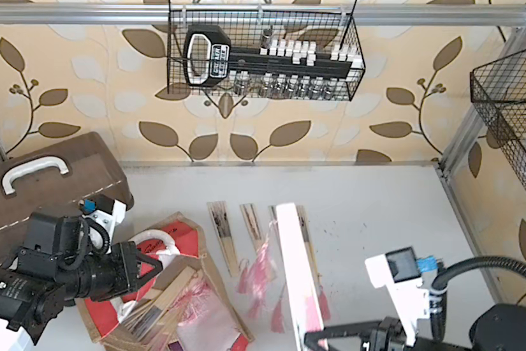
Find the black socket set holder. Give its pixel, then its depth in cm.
(210, 59), 85.4 cm
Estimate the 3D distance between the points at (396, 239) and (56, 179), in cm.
76.5
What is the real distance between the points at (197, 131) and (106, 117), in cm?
22.9
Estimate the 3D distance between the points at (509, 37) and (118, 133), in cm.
89.2
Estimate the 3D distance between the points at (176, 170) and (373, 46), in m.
0.539
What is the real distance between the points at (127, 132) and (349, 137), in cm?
56.2
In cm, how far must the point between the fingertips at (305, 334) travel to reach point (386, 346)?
10.3
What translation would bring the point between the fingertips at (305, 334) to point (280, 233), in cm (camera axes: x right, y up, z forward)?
-2.6, 11.1, 0.7
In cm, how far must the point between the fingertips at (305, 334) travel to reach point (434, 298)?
13.7
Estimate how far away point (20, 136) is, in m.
1.203
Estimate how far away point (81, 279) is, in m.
0.601
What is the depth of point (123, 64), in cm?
103.0
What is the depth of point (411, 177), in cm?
120.1
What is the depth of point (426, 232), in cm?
108.4
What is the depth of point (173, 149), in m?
1.223
